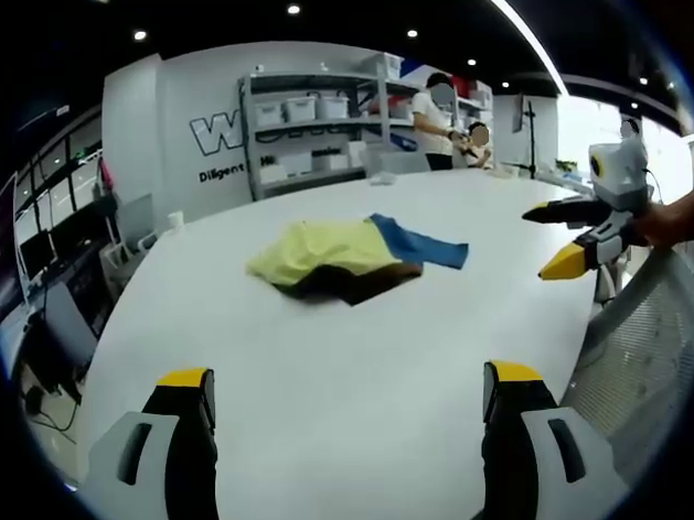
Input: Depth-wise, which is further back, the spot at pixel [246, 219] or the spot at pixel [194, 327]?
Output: The spot at pixel [246, 219] is the more distant one.
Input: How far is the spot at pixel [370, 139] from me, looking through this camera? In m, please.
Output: Approximately 2.995 metres.
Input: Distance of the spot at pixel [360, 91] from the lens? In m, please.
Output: Approximately 2.675 metres.
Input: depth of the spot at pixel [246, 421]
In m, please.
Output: The depth is 0.160 metres.
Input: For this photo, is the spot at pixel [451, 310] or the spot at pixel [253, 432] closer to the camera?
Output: It's the spot at pixel [253, 432].
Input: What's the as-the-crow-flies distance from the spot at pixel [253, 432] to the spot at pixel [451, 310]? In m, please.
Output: Estimated: 0.263 metres.
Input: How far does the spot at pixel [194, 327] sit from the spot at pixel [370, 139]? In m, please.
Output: ~3.307 metres
